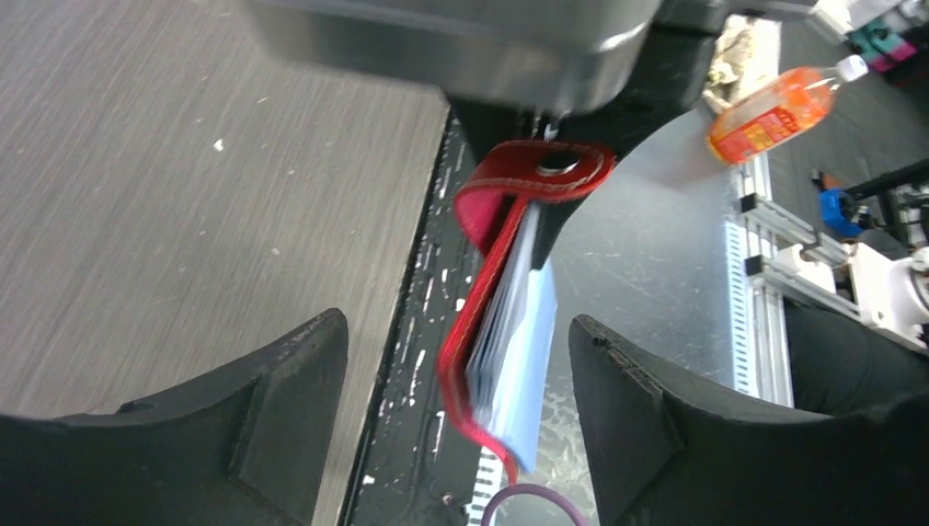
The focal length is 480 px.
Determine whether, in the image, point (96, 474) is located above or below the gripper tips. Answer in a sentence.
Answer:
Point (96, 474) appears below the gripper tips in the image.
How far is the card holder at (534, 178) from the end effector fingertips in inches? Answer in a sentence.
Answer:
Distance is 2.3 inches.
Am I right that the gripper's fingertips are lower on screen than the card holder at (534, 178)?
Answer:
Yes.
